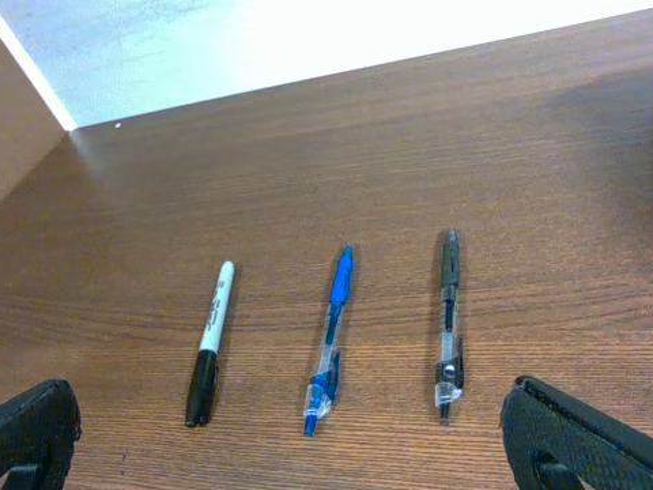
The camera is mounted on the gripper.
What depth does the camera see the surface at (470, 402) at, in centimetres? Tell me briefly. I'd say 23.8 centimeters.
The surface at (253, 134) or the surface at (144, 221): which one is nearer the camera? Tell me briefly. The surface at (144, 221) is closer to the camera.
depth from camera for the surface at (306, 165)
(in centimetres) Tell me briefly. Looks like 44.4 centimeters.
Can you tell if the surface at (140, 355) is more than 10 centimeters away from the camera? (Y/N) Y
